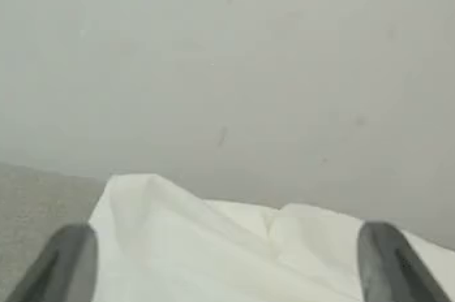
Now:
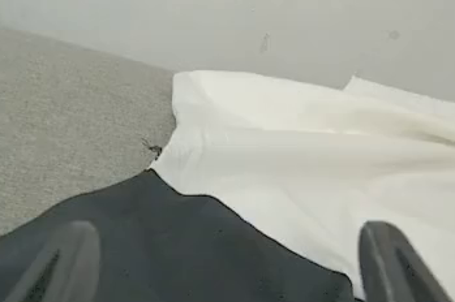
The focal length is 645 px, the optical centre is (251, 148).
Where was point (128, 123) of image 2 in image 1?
hidden
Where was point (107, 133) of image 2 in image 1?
out of view
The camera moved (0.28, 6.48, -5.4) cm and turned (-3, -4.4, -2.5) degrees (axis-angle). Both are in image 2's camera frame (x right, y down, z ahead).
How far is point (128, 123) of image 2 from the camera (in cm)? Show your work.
Match in image 1: hidden, so can't triangulate
Depth: about 37.2 cm
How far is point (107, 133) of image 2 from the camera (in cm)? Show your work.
Match in image 1: out of view, so can't triangulate
Depth: about 35.3 cm
